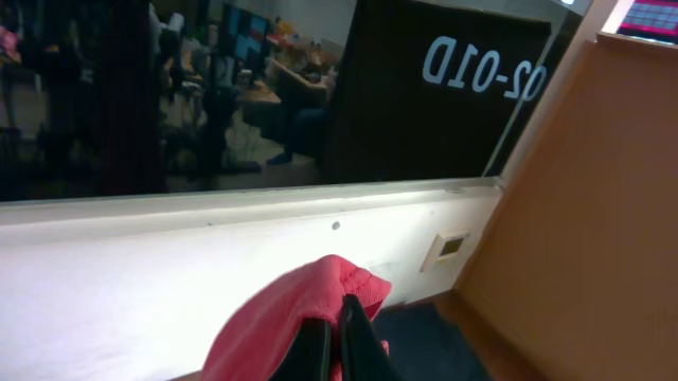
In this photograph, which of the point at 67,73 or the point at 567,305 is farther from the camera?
the point at 567,305

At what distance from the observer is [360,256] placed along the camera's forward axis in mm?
766

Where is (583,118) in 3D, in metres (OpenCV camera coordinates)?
(0.574, -0.173, 0.803)

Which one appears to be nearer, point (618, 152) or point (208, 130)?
point (208, 130)

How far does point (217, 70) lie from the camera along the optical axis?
47.1 cm

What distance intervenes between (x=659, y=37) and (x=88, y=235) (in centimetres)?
115.3

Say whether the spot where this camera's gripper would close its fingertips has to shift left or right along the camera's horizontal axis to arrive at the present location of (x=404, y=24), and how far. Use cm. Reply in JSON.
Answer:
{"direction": "right", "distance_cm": 10.8}

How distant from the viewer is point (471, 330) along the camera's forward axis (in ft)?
3.224

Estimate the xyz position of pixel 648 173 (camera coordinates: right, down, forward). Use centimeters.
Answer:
(64.3, -3.8, 70.8)

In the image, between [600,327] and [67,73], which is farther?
[600,327]

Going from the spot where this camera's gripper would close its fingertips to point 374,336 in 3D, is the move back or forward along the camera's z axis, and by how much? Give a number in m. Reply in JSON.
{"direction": "back", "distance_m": 0.026}

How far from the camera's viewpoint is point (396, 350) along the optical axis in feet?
2.573

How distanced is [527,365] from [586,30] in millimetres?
857

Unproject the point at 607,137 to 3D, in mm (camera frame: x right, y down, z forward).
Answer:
(601, -122, 764)

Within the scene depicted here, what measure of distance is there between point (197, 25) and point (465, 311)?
3.335 feet

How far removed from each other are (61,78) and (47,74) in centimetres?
1.3

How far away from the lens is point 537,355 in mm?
914

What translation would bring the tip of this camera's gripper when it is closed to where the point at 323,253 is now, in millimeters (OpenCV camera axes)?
(-31, 92, 597)

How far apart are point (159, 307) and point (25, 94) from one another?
350 mm

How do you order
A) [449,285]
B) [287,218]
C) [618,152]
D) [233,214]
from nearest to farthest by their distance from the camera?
1. [233,214]
2. [287,218]
3. [618,152]
4. [449,285]

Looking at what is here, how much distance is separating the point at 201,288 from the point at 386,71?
1.607ft

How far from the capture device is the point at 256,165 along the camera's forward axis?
1.885 feet

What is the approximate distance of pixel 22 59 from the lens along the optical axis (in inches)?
14.50

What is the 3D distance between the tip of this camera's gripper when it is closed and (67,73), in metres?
0.464

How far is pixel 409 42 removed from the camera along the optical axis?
591 mm

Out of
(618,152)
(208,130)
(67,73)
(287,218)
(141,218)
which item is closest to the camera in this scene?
(67,73)

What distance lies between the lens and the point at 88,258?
0.456 metres
